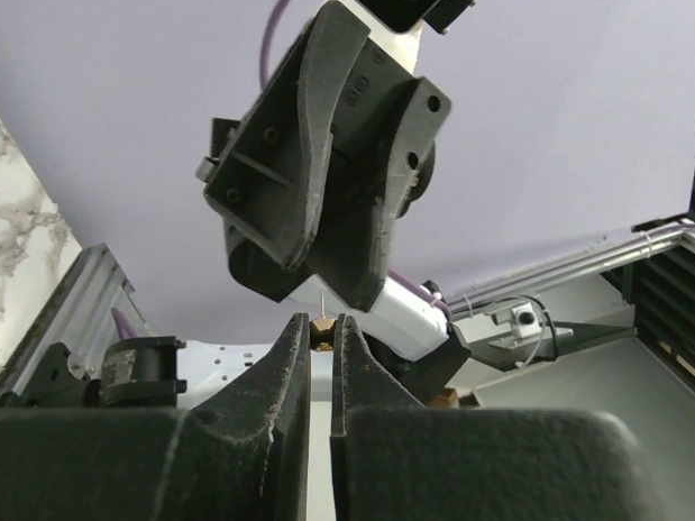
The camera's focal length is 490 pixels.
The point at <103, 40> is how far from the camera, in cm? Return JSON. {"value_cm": 57.8}
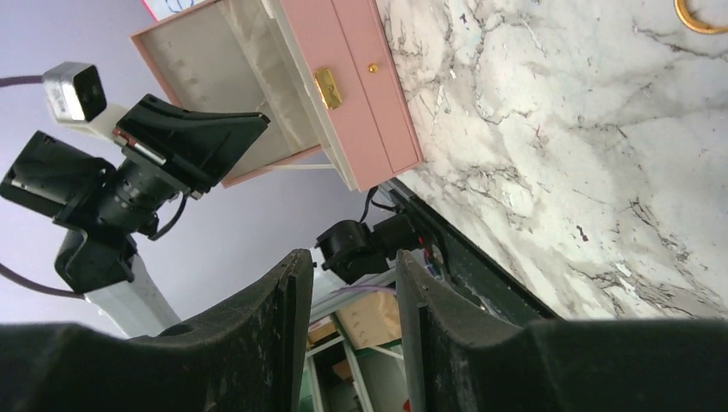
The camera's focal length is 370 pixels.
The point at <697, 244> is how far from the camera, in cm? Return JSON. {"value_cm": 13.6}
